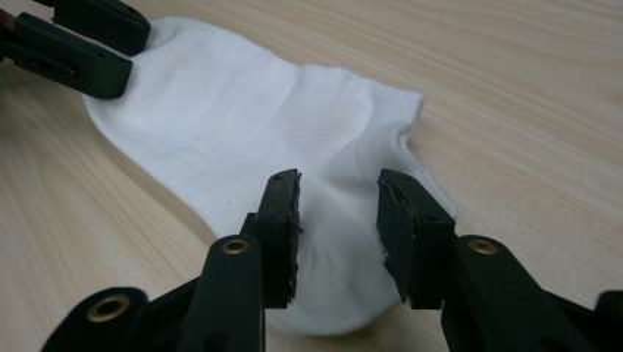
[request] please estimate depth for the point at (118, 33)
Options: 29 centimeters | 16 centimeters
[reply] 16 centimeters
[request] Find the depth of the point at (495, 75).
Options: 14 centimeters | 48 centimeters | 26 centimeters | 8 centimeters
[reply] 14 centimeters
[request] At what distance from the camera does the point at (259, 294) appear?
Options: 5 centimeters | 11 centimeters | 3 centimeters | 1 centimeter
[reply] 5 centimeters
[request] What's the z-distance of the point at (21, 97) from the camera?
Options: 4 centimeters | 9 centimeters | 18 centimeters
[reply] 18 centimeters
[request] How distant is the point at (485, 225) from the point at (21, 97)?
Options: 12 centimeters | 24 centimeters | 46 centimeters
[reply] 24 centimeters
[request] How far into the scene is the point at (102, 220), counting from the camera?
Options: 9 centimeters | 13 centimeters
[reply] 13 centimeters
